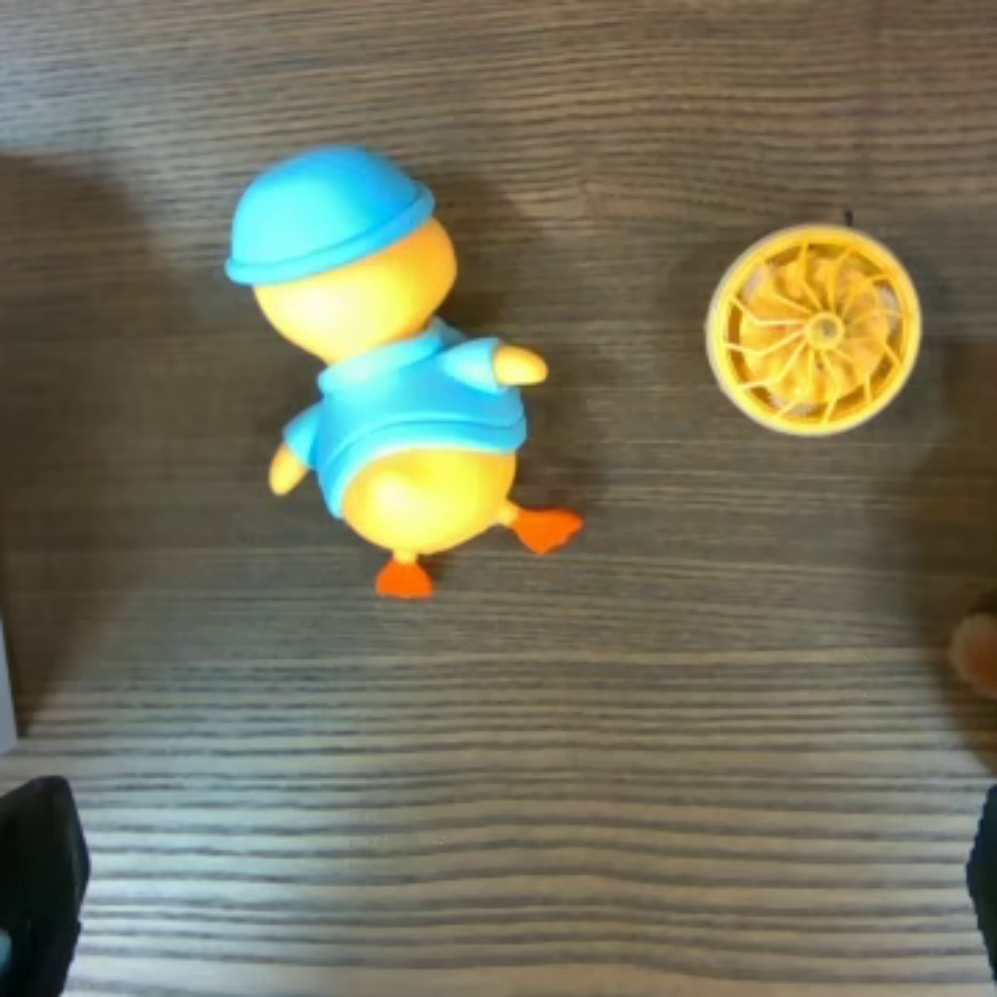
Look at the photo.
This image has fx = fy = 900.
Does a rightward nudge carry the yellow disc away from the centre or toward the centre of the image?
Away from the centre.
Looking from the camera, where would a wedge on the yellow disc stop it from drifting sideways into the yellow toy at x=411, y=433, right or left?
Left.
